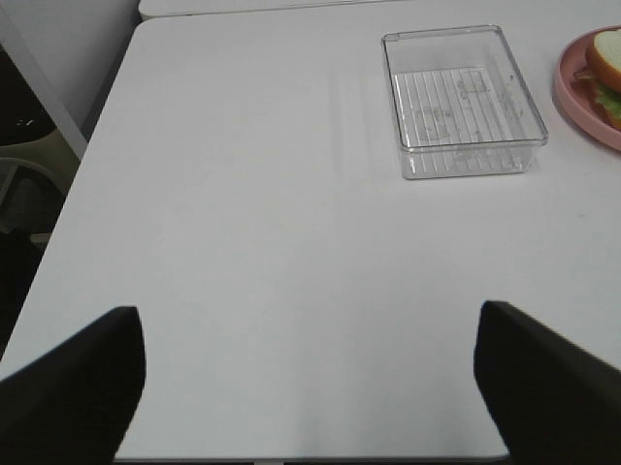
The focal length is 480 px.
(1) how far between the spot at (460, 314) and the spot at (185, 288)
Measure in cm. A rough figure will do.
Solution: It comes to 24 cm.
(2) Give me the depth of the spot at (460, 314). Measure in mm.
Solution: Estimated at 390 mm.
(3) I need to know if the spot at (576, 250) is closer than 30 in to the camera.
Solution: yes
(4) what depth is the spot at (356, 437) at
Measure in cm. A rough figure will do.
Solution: Approximately 34 cm.
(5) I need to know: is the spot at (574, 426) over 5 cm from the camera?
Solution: yes
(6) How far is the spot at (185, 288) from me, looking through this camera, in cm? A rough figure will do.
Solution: Looks like 43 cm.
